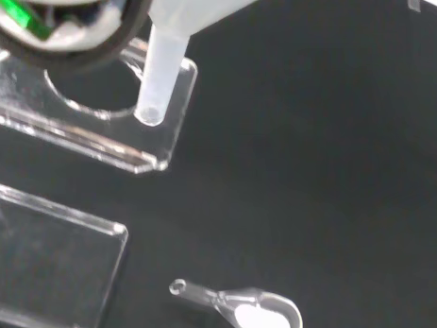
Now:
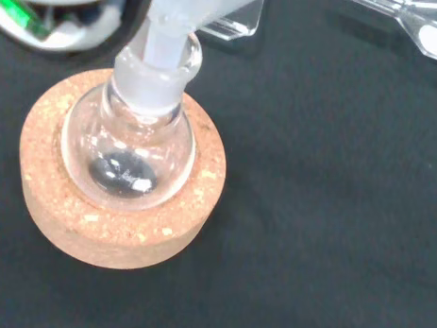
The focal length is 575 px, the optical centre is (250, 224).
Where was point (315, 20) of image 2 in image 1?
[149, 313]
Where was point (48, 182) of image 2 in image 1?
out of view
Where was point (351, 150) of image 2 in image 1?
out of view
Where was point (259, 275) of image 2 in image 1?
out of view
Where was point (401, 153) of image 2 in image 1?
out of view
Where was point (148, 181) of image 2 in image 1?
out of view
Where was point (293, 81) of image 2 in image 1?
out of view
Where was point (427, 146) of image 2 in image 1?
out of view
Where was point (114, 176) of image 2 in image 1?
out of view
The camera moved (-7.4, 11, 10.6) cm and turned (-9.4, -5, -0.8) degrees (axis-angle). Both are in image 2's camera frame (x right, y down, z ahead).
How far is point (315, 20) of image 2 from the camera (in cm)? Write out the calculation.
Match in image 1: (149, 313)
Lens distortion: small
Corrected for the turn = (149, 313) rotated by (9.4, 5, 0.8) degrees = (200, 216)
Shift in y = 216 - 20 = 196 px
Pixels from centre = 216 - 224 = -8 px
Depth = (focal length * move down - pixels from centre * move ahead) / shift = (575 * 11 - (-8) * 10.6) / 196 = (6325 - (-84.8)) / 196 = 6409.8 / 196 = 32.7 cm
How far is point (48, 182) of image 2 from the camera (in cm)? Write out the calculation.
Match in image 1: out of view, so can't triangulate
Depth by eye: about 21.0 cm
